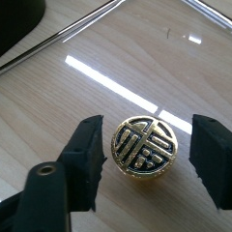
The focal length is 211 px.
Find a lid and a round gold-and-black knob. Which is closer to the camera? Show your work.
Lid: at (223, 62), depth ~ 15.7 cm
Round gold-and-black knob: at (144, 147), depth ~ 10.5 cm
Comparison: 10.5 < 15.7
Answer: round gold-and-black knob
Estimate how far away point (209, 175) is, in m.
0.081
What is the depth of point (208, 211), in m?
0.116
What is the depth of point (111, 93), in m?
0.151
